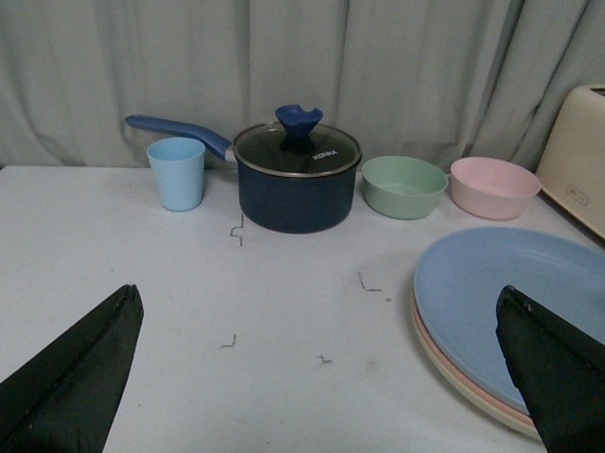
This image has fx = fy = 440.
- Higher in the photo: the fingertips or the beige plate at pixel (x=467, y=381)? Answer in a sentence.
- In the photo, the fingertips appear higher than the beige plate at pixel (x=467, y=381).
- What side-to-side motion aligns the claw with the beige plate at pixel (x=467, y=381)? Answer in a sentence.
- To line the gripper up with the beige plate at pixel (x=467, y=381), it needs to move 14.7 centimeters right.
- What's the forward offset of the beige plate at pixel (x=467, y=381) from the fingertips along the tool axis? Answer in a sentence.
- For the fingertips to be even with the beige plate at pixel (x=467, y=381), the arm must advance 14.5 centimeters.
